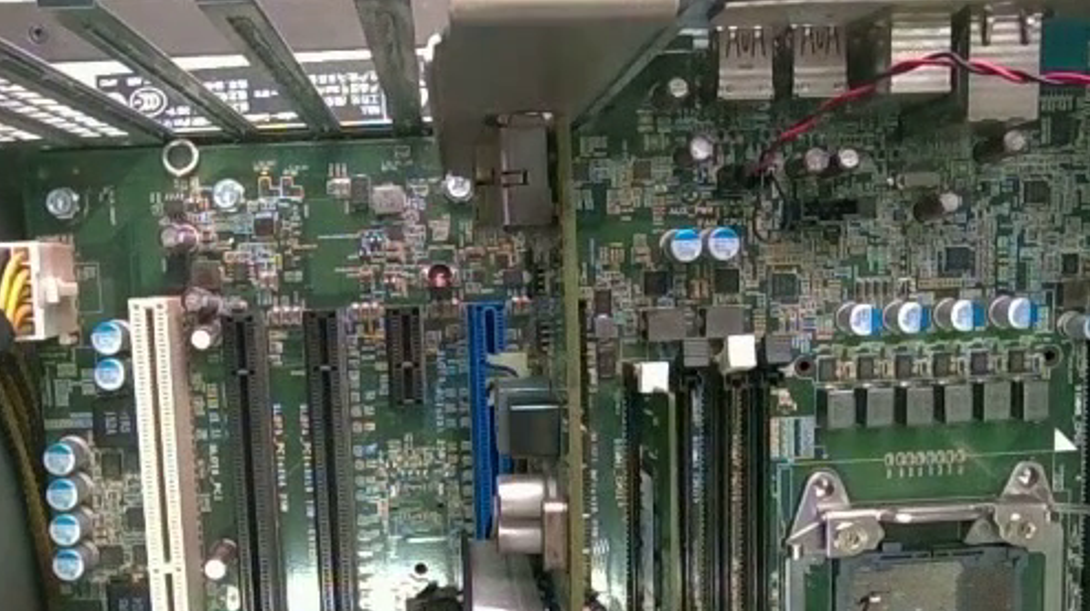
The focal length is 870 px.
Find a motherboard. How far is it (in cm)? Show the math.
Position in the image: (843, 320)
Opposite edges: (43, 373), (1083, 425)
Apparent size = sqrt((1083 - 43)^2 + (425 - 373)^2) = 1041 px
Real size ≈ 27.4 cm
Depth = focal length * real size / apparent size = 870 * 27.4 / 1041 = 22.9 cm
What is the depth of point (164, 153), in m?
0.217
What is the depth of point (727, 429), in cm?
22.3
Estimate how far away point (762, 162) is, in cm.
20.0
